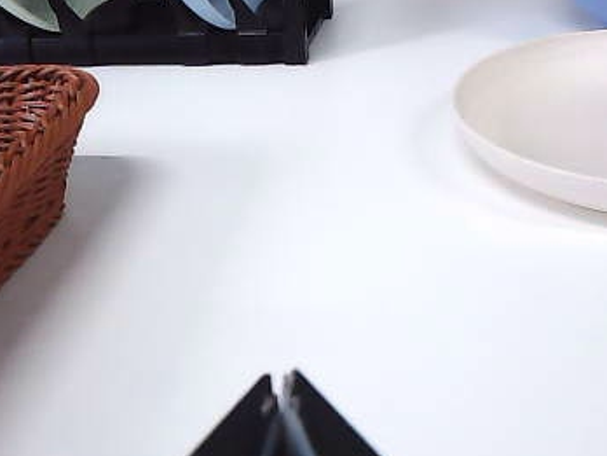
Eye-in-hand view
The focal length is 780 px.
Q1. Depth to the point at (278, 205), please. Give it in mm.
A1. About 403 mm.

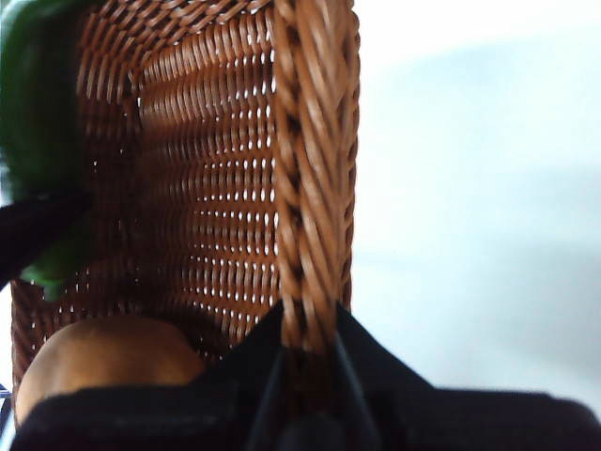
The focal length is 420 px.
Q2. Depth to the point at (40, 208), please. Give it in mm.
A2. About 168 mm.

